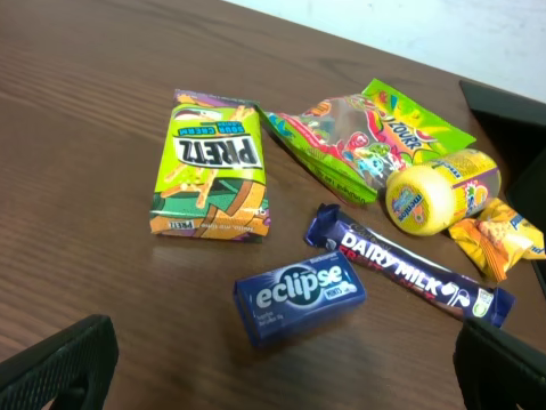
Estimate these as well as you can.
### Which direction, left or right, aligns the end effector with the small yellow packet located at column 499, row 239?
That's right.

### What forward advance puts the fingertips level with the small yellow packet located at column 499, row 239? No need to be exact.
About 17 cm along the axis.

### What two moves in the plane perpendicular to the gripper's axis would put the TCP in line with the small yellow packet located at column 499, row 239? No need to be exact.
Go 16 cm right and 7 cm down.

